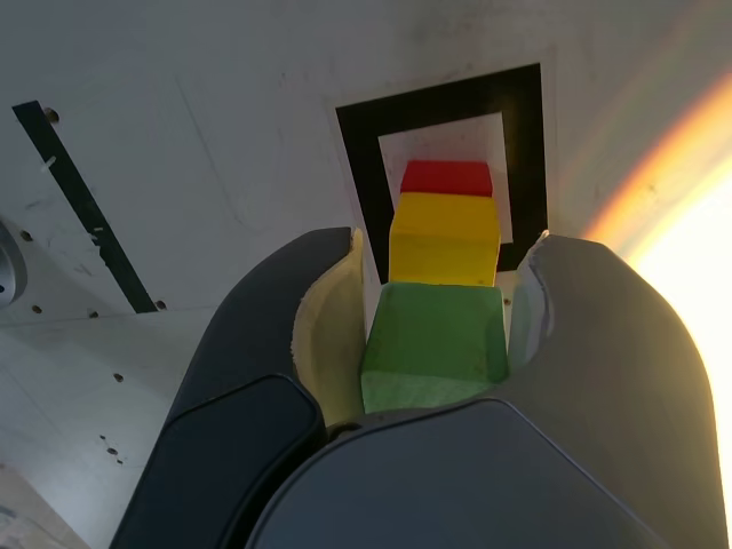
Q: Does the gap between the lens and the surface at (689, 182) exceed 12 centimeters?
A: yes
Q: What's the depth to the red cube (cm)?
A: 21.3 centimeters
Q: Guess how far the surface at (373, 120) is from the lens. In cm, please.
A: 22.5 centimeters
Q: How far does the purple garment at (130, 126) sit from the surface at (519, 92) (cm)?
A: not in view
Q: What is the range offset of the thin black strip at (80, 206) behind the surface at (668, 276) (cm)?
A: 5.0 centimeters
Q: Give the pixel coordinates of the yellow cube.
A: (445, 240)
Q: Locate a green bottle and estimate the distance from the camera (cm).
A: not found
